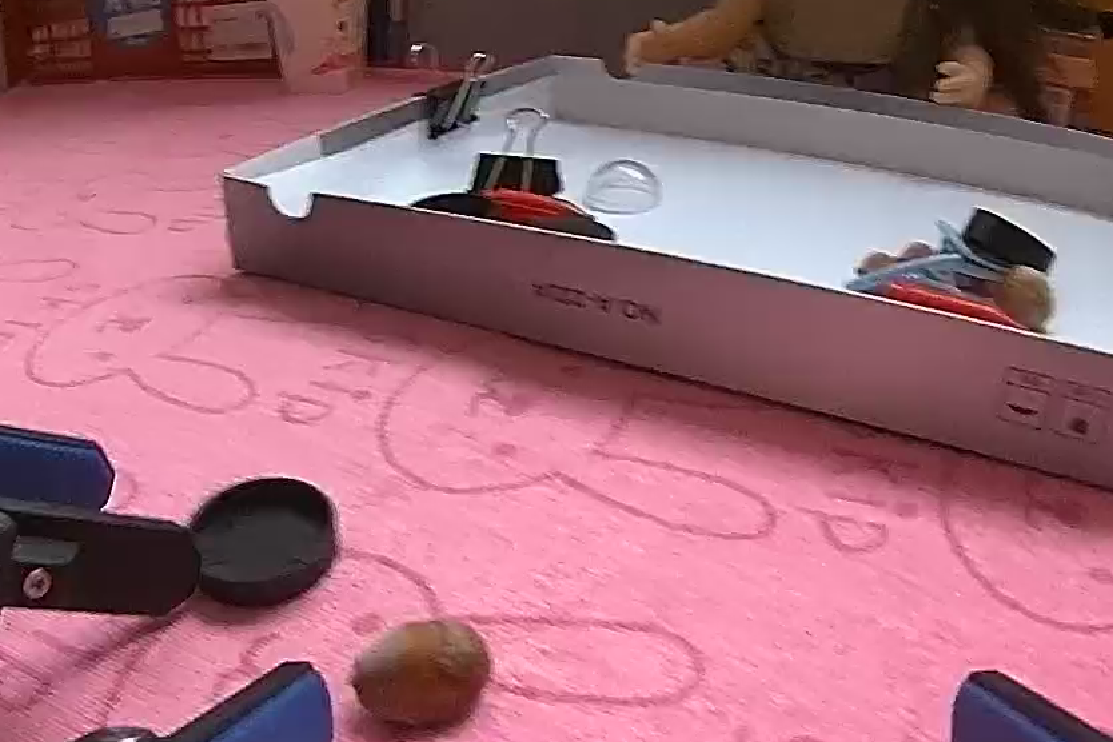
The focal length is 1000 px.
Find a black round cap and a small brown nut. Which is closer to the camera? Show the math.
Black round cap: pixel (264, 539), depth ≈ 20.1 cm
Small brown nut: pixel (421, 678), depth ≈ 15.9 cm
Comparison: 15.9 < 20.1
Closer: small brown nut
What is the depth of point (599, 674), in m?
0.178
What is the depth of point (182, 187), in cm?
42.2
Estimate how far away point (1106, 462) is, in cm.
22.2
